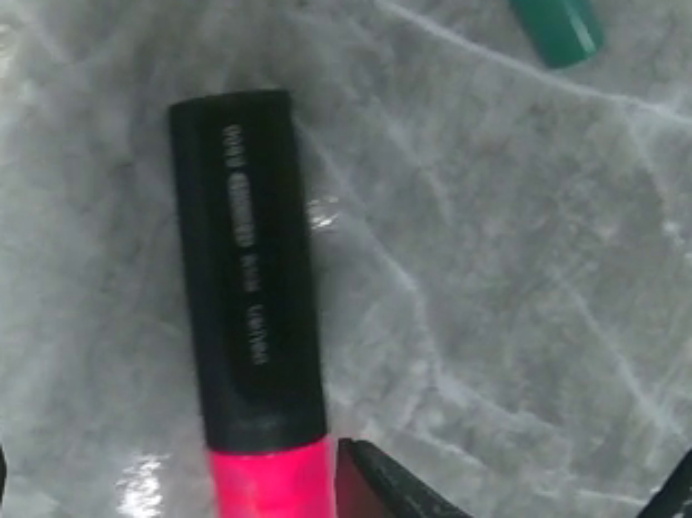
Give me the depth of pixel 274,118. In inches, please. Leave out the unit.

6.7

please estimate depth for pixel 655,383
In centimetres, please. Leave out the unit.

21.5

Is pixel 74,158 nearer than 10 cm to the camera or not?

no

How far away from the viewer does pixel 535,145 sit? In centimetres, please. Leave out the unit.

19.2

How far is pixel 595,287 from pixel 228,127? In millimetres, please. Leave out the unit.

91

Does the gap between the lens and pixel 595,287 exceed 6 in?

yes

